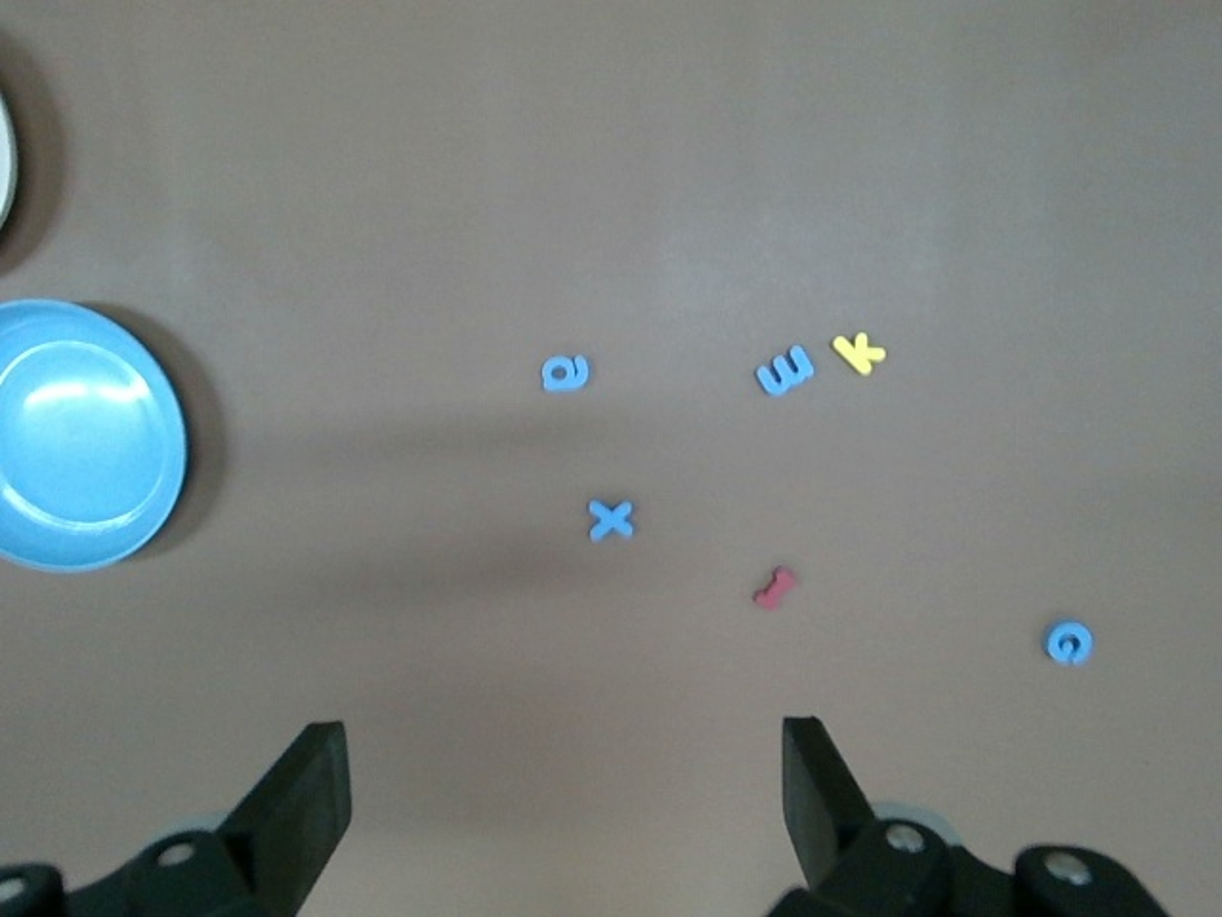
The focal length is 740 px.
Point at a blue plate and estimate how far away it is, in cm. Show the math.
Location: (90, 415)
Edges: (93, 312), (93, 568)
Apparent span = 568 - 312 = 256 px
Actual span ≈ 18.9 cm
Distance = focal length · actual span / apparent span = 740 · 18.9 / 256 = 54.6 cm
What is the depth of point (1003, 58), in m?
0.499
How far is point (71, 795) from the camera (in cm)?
60.6
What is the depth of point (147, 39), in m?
0.517
